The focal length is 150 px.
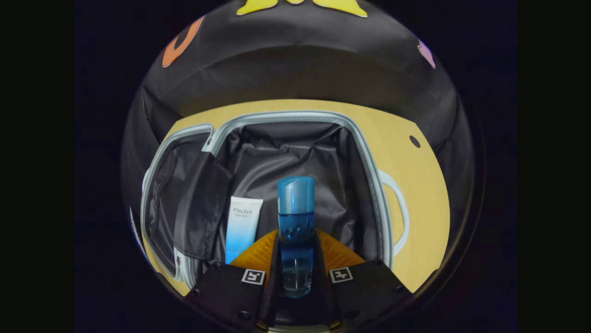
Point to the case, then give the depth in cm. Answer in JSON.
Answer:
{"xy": [369, 175], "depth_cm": 19.3}

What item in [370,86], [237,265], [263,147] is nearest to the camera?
[237,265]

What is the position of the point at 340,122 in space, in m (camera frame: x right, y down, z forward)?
(0.089, -0.126, 0.261)

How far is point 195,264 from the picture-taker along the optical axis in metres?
0.153

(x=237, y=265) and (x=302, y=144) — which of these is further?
(x=302, y=144)

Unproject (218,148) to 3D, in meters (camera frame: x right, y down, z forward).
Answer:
(-0.131, -0.062, 0.233)

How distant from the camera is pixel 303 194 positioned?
0.391 feet

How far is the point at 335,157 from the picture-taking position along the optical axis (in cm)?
29.2

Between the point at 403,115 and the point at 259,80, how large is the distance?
1.997ft

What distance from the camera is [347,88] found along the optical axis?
0.427m

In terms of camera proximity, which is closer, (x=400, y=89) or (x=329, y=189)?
(x=329, y=189)

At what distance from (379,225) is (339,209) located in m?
0.088

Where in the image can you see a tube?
[242,229]

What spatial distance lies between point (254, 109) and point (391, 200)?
0.458m

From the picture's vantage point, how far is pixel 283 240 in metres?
0.116

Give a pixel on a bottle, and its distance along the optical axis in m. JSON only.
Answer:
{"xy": [296, 226], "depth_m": 0.118}

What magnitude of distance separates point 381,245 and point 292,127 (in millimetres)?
267

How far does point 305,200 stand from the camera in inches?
4.71

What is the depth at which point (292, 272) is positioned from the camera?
4.30 inches

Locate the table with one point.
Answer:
(425, 203)

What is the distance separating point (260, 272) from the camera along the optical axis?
7.2 cm
